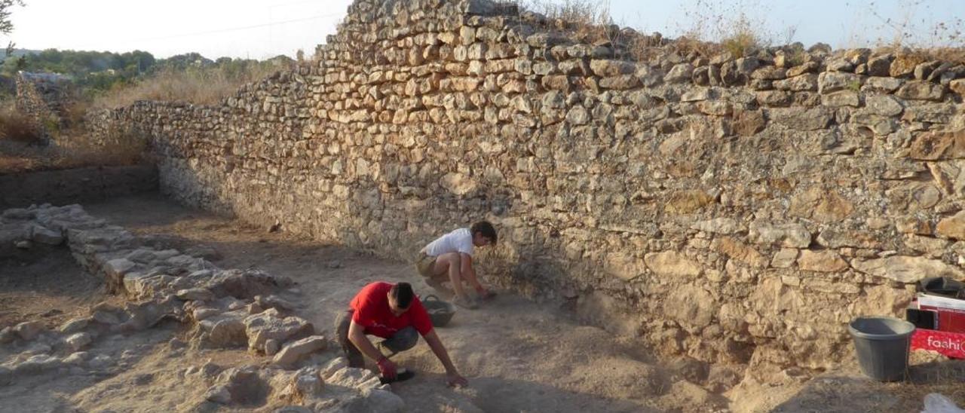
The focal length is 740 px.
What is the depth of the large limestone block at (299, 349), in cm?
521.1
